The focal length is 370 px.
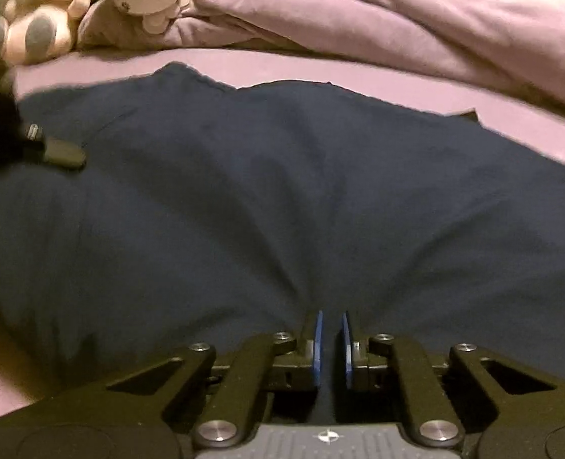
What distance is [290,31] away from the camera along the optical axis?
2.090 ft

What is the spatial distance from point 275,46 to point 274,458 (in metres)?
0.747

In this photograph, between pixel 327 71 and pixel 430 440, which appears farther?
pixel 327 71

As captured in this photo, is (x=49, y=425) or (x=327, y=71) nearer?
(x=49, y=425)

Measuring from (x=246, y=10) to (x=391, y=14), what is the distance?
27.8 cm

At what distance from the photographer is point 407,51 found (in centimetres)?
57.9

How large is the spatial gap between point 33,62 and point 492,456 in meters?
1.046

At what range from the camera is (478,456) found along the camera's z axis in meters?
0.045

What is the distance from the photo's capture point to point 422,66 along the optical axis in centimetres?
58.1

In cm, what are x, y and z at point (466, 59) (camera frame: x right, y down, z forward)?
(31.5, -30.4, 55.6)

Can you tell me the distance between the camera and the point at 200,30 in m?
0.697

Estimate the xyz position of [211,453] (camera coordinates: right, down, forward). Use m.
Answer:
(-0.013, 0.037, 0.053)

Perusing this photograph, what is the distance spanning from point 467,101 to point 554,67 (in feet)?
0.618

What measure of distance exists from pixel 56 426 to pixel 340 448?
52mm

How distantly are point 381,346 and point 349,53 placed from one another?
2.101 ft

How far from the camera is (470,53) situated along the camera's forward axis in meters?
0.552

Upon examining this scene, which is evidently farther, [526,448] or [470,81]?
[470,81]

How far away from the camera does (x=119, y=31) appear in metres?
0.709

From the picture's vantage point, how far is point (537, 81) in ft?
1.662

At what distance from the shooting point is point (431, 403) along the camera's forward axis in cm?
6.1

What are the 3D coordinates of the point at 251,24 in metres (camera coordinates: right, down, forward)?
(-0.072, -0.403, 0.663)
